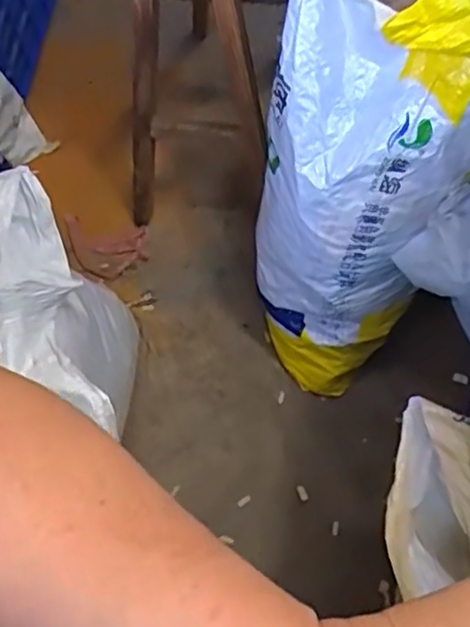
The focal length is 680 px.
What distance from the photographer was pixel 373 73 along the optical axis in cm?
84.7

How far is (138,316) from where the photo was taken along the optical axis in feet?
4.63

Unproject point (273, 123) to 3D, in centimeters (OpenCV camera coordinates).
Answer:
(5.4, -26.5, 93.4)

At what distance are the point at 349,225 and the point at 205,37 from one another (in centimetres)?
108.3

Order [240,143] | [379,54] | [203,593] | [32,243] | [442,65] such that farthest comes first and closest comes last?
[240,143], [32,243], [379,54], [442,65], [203,593]

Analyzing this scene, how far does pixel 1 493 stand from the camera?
23.1 cm

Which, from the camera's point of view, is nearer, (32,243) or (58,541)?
(58,541)

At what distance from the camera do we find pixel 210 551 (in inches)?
8.79

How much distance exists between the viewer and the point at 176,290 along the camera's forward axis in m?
1.50

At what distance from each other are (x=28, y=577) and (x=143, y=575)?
36 millimetres

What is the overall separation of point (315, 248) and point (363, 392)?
1.256 ft

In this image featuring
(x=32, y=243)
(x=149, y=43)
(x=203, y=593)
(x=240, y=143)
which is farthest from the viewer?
(x=240, y=143)

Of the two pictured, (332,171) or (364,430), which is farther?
(364,430)

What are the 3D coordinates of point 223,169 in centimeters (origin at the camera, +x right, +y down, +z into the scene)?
(-2.5, -31.0, 145.3)

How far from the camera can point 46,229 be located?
3.110 ft

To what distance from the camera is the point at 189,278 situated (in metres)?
1.53

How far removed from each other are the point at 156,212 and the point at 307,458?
2.103 ft

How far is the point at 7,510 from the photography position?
22.8 cm

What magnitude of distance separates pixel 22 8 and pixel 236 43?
99.9cm

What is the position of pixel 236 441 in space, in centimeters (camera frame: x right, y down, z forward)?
(0.4, 24.5, 133.0)

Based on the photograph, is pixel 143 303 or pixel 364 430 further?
pixel 143 303

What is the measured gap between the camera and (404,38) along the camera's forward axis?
0.70 meters

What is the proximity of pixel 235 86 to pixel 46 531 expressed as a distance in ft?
3.52
